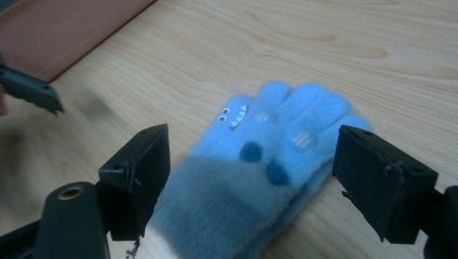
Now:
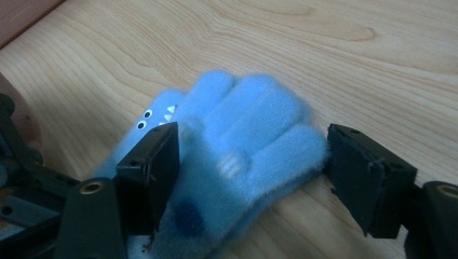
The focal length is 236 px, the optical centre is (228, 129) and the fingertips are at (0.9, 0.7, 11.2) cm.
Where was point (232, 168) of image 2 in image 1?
[305, 141]
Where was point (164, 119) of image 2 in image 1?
[239, 114]
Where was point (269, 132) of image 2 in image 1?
[327, 120]
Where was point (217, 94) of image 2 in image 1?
[280, 96]
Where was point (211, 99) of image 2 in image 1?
[276, 100]
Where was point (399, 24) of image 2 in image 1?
[402, 45]
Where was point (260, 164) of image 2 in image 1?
[325, 142]
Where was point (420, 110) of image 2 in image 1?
[427, 104]
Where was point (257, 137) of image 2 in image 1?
[319, 123]
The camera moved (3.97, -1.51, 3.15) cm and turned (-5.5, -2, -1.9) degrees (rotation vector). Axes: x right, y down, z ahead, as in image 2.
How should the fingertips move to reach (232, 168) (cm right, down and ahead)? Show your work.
Same point in image 1: (305, 141)
Lens distortion: small
Without the rotation = (305, 141) rotated by (5.5, 2, 1.9) degrees = (314, 121)
Parallax in x = 314 − 232 = 82 px
Pixels from centre = 314 − 228 = 86 px
Depth = (focal length × move right − pixels from centre × move ahead) / parallax = (236 × 3.97 − 86 × 3.15) / 82 = (936.92 − 270.9) / 82 = 666.02 / 82 = 8.1 cm
Right of the camera = (x − centre x) × depth / focal length = (232 − 228) × 8.1 / 236 = 0.1 cm
Down from the camera = (y − centre y) × depth / focal length = (168 − 129) × 8.1 / 236 = 1.3 cm
From the fingertips = (right, down, depth) − fingertips = (0.1, 1.3, 8.1) − (0.9, 0.7, 11.2) = (-0.8, 0.6, -3.1) cm
Between the fingers? maybe
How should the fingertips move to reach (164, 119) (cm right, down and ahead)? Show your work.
Same point in image 1: (239, 114)
Lens distortion: small
Without the rotation = (239, 114) rotated by (5.5, 2, 1.9) degrees = (248, 92)
Parallax in x = 248 − 164 = 84 px
Pixels from centre = 248 − 228 = 20 px
Depth = (focal length × move right − pixels from centre × move ahead) / parallax = (236 × 3.97 − 20 × 3.15) / 84 = (936.92 − 63) / 84 = 873.92 / 84 = 10.4 cm
Right of the camera = (x − centre x) × depth / focal length = (164 − 228) × 10.4 / 236 = -2.8 cm
Down from the camera = (y − centre y) × depth / focal length = (119 − 129) × 10.4 / 236 = -0.4 cm
From the fingertips = (right, down, depth) − fingertips = (-2.8, -0.4, 10.4) − (0.9, 0.7, 11.2) = (-3.7, -1.1, -0.8) cm
Between the fingers? maybe
